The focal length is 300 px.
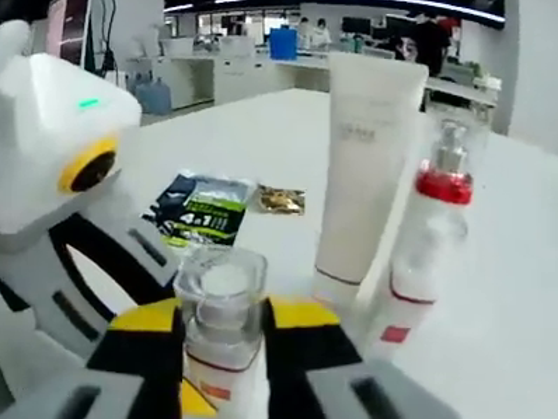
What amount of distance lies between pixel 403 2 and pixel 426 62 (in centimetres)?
230.1

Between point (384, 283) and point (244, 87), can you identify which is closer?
point (384, 283)

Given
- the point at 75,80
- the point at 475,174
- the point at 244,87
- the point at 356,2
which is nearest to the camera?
the point at 75,80

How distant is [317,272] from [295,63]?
8.577 ft

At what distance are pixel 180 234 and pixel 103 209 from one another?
0.546 ft

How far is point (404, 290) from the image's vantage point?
0.450 ft

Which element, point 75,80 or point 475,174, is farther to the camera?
point 475,174

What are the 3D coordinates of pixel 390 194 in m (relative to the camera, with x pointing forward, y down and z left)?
(0.173, -0.008, -0.069)

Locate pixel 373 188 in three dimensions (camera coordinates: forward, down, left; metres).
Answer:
(0.174, -0.011, -0.058)

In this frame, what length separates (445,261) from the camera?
0.127m

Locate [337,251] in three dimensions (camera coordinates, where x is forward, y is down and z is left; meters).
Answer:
(0.206, 0.030, -0.042)

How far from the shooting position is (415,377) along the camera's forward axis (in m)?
0.172

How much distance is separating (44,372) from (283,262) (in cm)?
22.7

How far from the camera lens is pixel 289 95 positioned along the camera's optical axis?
0.998 metres

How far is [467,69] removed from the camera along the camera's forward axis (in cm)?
257.3

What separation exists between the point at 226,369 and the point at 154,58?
13.065 ft

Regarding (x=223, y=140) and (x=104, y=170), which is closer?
(x=104, y=170)

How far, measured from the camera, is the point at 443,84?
2.300 meters

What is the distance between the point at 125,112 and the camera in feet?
0.297

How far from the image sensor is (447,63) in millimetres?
2732

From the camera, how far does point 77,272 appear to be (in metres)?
0.111

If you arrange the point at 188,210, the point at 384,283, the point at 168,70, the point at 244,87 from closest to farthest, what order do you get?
the point at 384,283 < the point at 188,210 < the point at 244,87 < the point at 168,70

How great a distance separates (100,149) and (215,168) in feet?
1.182
